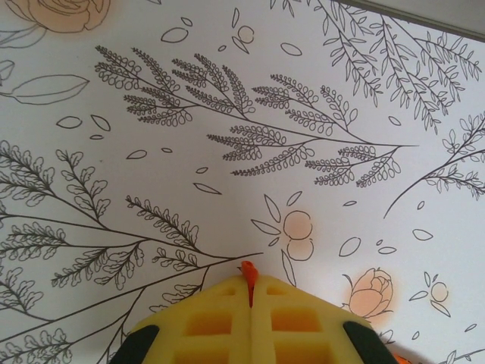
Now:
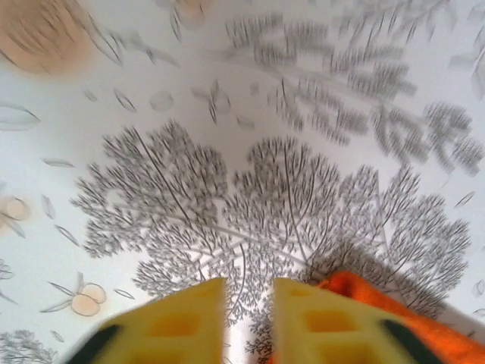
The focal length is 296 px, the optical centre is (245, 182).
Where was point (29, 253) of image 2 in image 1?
out of view
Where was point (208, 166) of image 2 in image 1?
out of view
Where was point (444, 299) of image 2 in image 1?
out of view
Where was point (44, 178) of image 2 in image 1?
out of view
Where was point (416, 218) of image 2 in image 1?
out of view
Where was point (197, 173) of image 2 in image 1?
out of view
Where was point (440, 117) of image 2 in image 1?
out of view
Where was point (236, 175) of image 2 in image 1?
out of view
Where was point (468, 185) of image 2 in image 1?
out of view
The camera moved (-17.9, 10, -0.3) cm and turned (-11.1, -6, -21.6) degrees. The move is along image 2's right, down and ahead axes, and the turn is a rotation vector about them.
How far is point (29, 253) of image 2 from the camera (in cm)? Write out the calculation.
Same point in image 1: out of view, so can't triangulate
Estimated depth: about 10.8 cm
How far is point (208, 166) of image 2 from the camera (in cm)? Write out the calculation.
Same point in image 1: out of view, so can't triangulate
Estimated depth: about 10.6 cm
